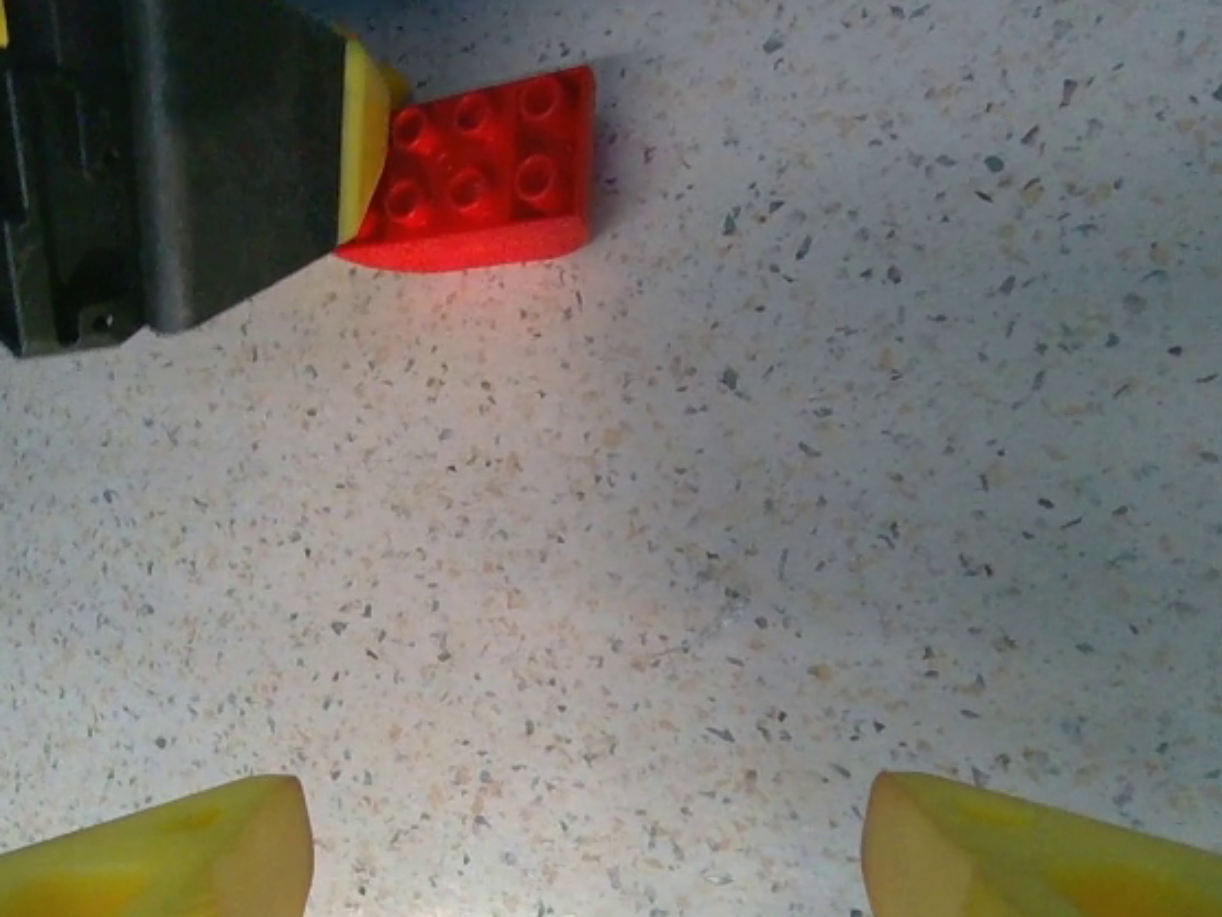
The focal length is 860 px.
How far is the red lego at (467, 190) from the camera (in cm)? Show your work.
Actual span: about 3.4 cm
Endpoints: (456, 97), (477, 265)
Span in the image = sqrt((477 - 456)^2 + (265 - 97)^2) = 169 px
Distance from the camera = focal length * actual span / span in the image = 860 * 3.4 / 169 = 17.3 cm
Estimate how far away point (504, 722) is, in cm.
18.5
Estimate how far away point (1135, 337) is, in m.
0.138
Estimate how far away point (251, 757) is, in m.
0.218
